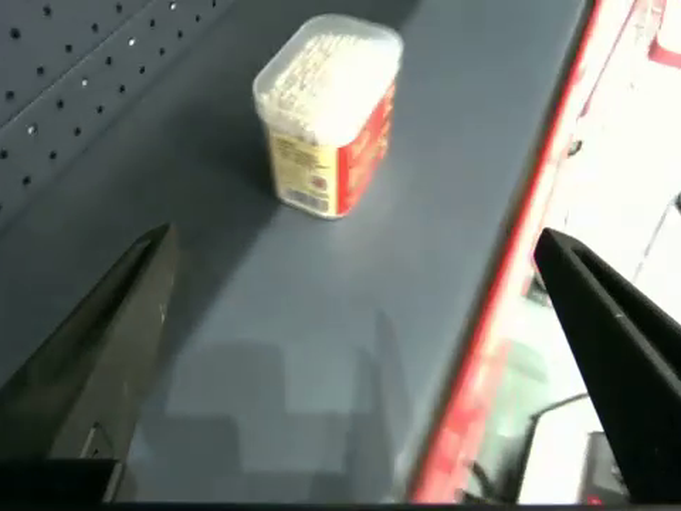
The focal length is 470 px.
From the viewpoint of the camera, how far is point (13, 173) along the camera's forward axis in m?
0.305

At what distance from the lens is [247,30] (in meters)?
0.416

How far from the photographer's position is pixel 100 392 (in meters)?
0.079

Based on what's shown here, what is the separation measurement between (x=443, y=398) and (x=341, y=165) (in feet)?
0.440

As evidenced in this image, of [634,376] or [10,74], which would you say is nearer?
[634,376]

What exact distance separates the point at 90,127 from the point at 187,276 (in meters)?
0.153

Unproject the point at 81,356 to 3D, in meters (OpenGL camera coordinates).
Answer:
(-0.046, -0.018, -0.080)

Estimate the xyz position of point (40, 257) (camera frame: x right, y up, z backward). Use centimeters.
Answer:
(-20.3, -0.1, -30.5)

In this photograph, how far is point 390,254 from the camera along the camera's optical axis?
281mm

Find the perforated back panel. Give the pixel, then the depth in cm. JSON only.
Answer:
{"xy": [0, 128], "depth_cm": 29.1}

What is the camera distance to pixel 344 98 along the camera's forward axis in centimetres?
23.6

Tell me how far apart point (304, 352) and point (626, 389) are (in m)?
0.188

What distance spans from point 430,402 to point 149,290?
0.178 metres

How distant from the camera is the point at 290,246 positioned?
0.293 meters

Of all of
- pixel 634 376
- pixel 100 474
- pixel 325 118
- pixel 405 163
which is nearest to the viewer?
pixel 100 474

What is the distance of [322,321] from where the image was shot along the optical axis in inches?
10.56

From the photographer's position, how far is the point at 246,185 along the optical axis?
0.321m
